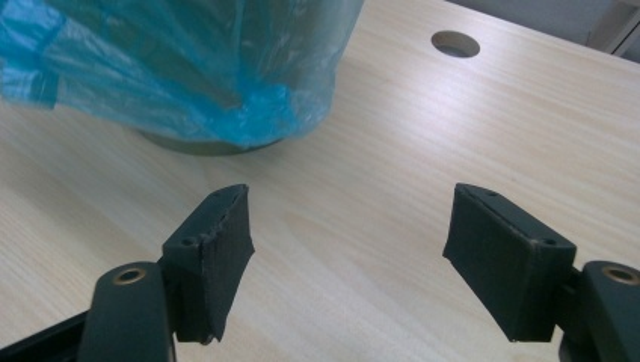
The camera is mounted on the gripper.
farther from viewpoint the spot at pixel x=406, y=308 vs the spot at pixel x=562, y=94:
The spot at pixel x=562, y=94.
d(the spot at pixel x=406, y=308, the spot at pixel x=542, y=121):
8.0 inches.
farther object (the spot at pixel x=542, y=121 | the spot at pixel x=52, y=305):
The spot at pixel x=542, y=121.
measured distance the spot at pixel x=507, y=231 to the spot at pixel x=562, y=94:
11.6 inches.
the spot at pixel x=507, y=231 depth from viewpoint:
2.9 inches.
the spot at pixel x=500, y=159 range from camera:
9.5 inches.
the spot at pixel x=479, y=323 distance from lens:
6.8 inches.
